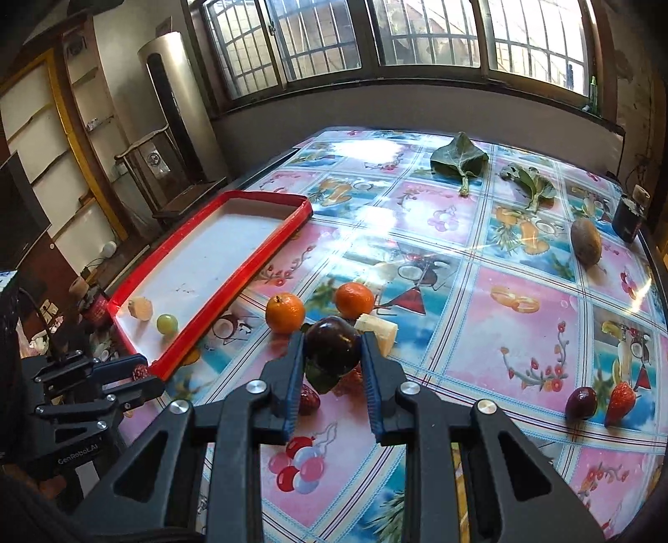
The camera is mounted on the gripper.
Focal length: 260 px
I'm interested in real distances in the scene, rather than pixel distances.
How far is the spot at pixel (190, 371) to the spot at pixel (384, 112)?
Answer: roughly 53.2 in
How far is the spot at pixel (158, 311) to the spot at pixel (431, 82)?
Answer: roughly 51.5 in
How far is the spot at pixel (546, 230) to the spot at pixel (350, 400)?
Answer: roughly 12.3 in
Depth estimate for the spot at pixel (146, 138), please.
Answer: roughly 45.4 in
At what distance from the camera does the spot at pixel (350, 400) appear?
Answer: roughly 6.7 in
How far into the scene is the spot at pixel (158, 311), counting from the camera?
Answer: roughly 10.8 in
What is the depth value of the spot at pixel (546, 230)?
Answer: roughly 9.5 in
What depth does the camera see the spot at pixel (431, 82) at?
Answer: roughly 34.3 in
